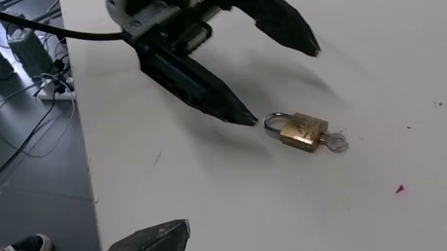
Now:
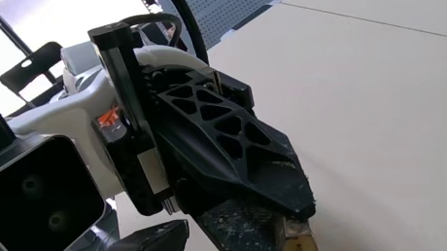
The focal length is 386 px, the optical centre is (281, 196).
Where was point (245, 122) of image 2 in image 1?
moved
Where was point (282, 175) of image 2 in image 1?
moved
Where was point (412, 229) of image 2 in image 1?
[380, 93]
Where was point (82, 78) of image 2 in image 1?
out of view
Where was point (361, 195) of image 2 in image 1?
[338, 60]
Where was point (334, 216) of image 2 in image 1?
[309, 70]
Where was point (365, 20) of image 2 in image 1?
out of view
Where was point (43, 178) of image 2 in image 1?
out of view
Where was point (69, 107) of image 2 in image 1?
out of view
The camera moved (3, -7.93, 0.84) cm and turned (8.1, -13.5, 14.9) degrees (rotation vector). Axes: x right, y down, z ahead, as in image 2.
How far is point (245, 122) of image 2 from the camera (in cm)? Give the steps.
Match in image 1: it moved, so can't triangulate
Depth by eye ≈ 12.2 cm
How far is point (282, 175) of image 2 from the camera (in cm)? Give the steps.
Match in image 1: it moved, so can't triangulate
Depth by eye ≈ 11.1 cm
